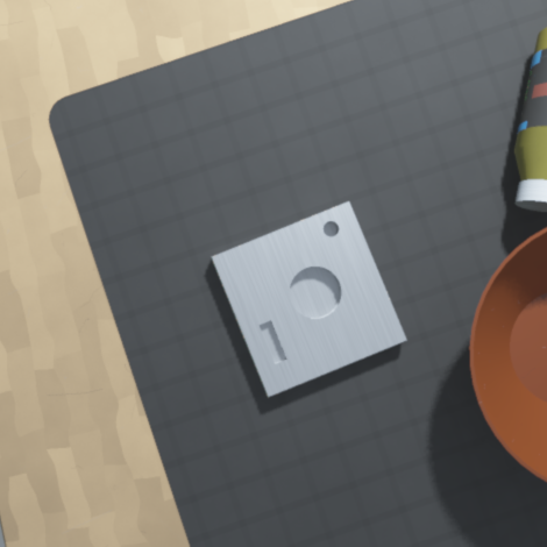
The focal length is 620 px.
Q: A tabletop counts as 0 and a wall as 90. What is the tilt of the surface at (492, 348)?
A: 44°.
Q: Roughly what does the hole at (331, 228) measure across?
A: 10mm.
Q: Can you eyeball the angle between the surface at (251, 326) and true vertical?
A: 90°.
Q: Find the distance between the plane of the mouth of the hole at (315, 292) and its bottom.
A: 8mm.
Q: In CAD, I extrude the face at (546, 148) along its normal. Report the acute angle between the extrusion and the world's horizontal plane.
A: 51°.
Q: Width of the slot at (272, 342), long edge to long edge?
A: 8mm.
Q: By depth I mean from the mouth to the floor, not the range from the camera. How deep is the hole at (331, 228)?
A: 10mm.
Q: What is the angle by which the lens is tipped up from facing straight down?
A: 5°.
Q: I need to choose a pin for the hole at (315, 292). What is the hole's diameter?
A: 34mm.
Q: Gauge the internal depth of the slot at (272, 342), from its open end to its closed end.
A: 5mm.
